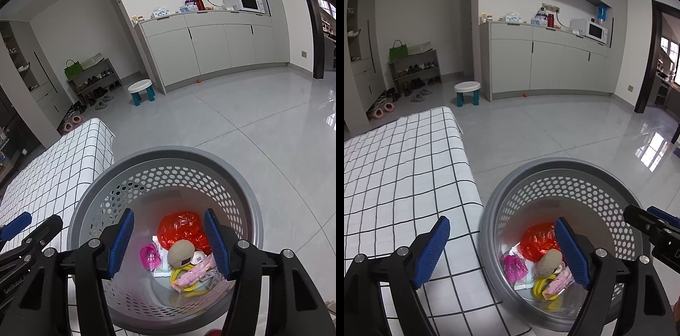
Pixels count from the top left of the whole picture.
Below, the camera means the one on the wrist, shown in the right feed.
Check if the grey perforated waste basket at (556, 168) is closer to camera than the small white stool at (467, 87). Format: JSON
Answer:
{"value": true}
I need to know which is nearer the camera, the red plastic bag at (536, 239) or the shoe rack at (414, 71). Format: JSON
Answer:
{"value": "red plastic bag"}
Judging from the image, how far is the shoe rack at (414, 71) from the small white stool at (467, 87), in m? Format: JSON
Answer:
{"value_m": 1.451}
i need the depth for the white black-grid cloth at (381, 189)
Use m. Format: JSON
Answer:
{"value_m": 0.234}
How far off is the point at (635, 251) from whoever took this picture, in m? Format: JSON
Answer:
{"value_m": 0.186}
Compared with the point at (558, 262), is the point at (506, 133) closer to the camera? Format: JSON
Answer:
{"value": false}
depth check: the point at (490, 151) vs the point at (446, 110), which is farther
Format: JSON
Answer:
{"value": "point at (490, 151)"}
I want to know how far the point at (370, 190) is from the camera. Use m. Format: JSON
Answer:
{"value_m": 0.229}
